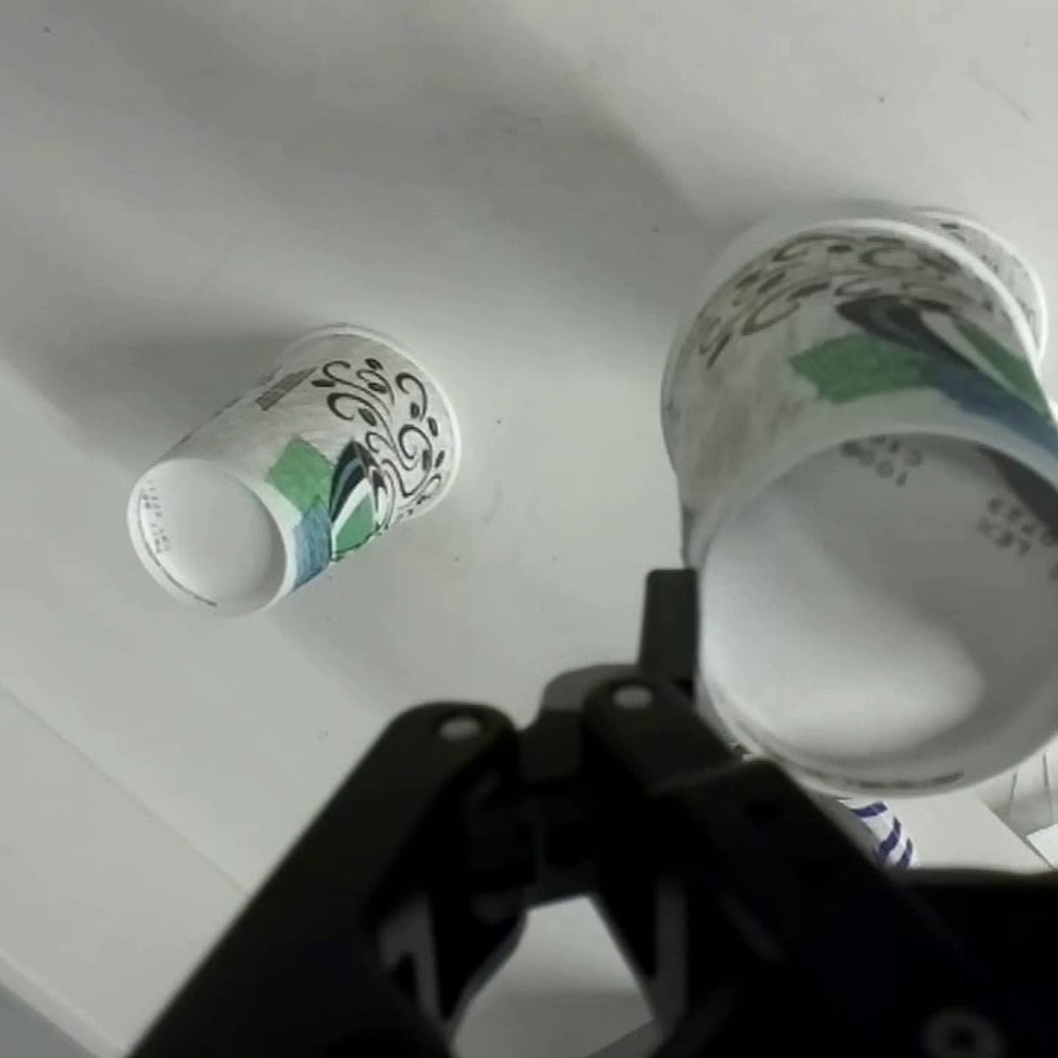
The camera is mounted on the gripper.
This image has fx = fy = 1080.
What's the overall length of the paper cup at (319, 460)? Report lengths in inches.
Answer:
roughly 5.0 inches
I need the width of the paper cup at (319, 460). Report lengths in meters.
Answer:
roughly 0.066 meters
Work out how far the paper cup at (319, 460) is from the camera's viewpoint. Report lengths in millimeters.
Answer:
roughly 376 millimeters
